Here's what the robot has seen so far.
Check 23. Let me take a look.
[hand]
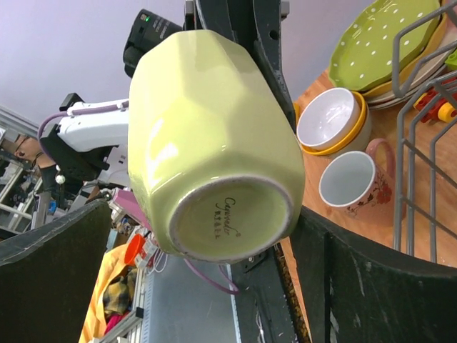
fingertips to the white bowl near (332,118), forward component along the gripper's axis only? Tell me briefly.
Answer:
That'd be 30.2 centimeters.
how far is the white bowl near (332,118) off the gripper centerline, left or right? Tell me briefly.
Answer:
Should be 20.3 centimeters right.
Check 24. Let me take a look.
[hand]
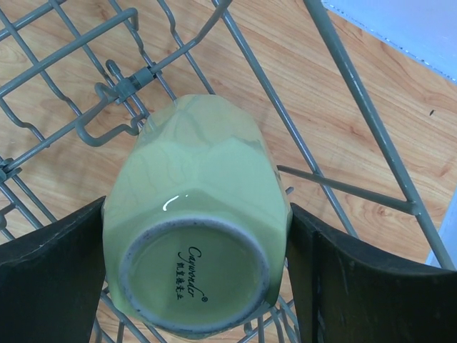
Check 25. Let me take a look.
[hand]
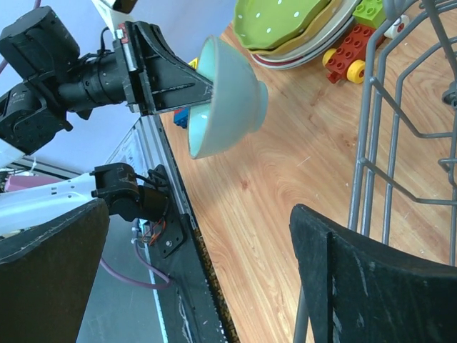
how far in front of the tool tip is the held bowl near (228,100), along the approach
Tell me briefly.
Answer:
12.4 centimeters or so.
